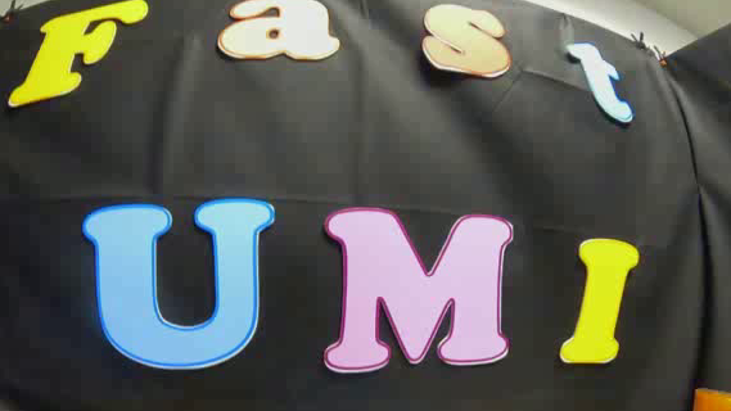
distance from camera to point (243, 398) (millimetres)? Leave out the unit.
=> 605
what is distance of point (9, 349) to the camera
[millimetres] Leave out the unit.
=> 523
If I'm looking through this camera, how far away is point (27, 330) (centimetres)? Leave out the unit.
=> 54.4
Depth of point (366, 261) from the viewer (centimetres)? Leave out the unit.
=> 67.9
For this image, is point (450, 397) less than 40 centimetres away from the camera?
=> no
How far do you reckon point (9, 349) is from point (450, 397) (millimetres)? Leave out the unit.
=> 862
